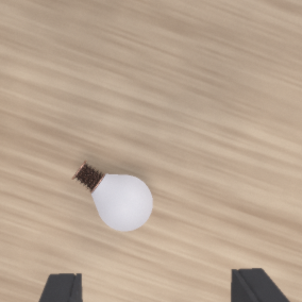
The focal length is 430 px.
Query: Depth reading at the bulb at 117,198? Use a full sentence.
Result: The depth at the bulb at 117,198 is 22.5 centimetres.
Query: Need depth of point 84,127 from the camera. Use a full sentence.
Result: The camera sees point 84,127 at a depth of 25.0 centimetres.
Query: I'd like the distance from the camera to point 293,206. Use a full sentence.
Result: Measured from the camera, point 293,206 is 26.2 centimetres away.
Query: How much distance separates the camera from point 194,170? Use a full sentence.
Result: The distance between the lens and point 194,170 is 25.6 centimetres.
